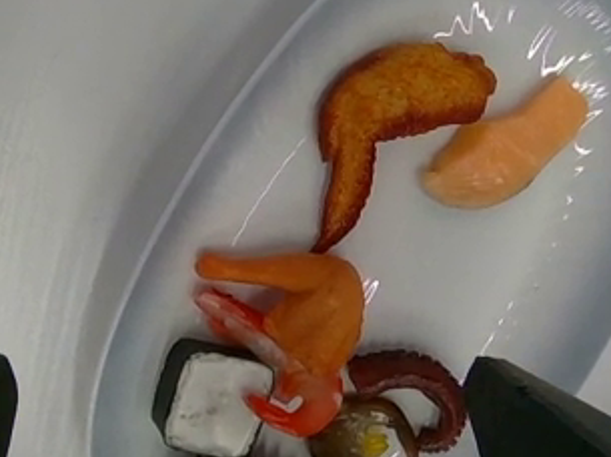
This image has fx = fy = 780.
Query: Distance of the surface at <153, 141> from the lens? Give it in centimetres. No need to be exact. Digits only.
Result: 32
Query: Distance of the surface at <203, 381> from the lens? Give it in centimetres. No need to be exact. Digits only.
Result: 30
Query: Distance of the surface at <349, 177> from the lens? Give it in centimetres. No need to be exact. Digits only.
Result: 32
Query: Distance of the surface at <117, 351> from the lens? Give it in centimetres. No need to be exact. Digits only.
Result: 30
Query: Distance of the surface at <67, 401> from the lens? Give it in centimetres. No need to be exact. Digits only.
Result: 32
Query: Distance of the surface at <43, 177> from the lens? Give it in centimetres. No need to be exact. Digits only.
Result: 31
